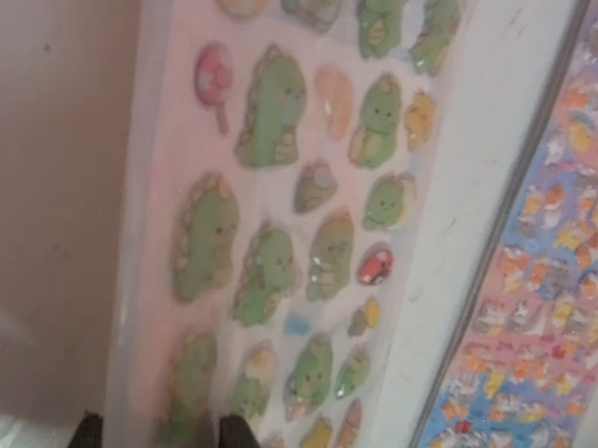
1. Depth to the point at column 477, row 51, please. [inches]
5.4 in
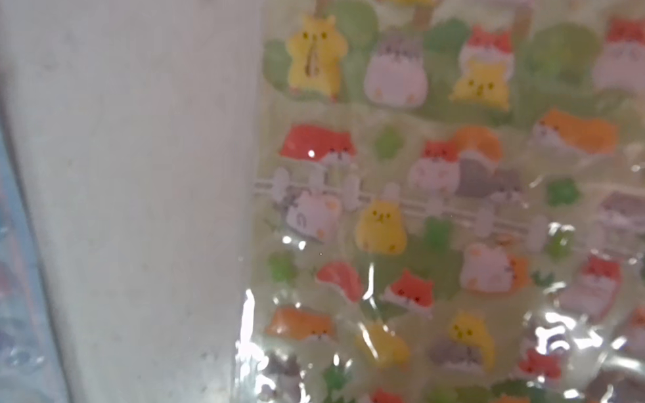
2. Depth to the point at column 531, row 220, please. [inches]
3.0 in
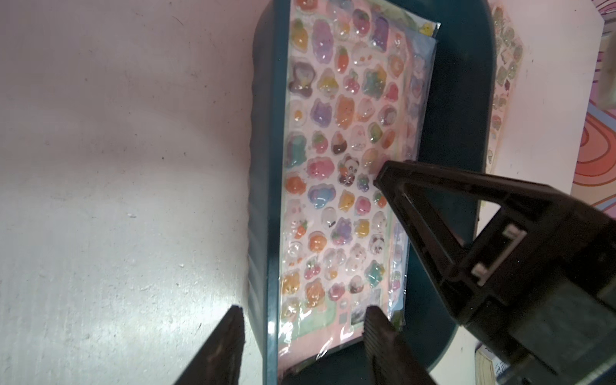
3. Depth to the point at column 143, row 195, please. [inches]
5.3 in
